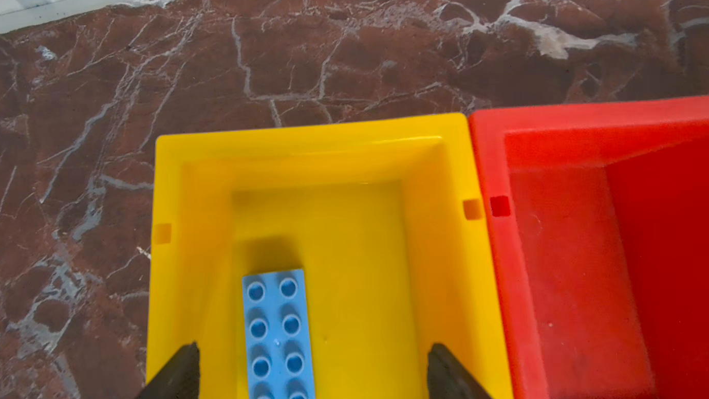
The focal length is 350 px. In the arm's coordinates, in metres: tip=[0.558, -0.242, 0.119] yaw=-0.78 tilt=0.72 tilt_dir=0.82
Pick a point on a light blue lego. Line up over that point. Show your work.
Light blue lego: pixel (279, 345)
Where the gripper would land: (314, 316)
Error right in the image ≈ -0.018 m
Error up in the image ≈ -0.011 m
Image right, in the arm's axes = (cos(yaw), sin(yaw)) = (cos(-0.78), sin(-0.78)) = (0.711, -0.703)
Image up, in the arm's axes = (-sin(yaw), cos(yaw)) = (0.703, 0.711)
Move = error right · image right + error up · image up = -0.018 · (0.711, -0.703) + (-0.011) · (0.703, 0.711) = (-0.021, 0.005) m
Goal = tip + move = (0.558, -0.242) + (-0.021, 0.005) = (0.537, -0.237) m
Length of the move = √((-0.021)² + 0.005²) = 0.022 m
Already lined up (within 0.02 m)? 0.022 ≥ 0.02, so no
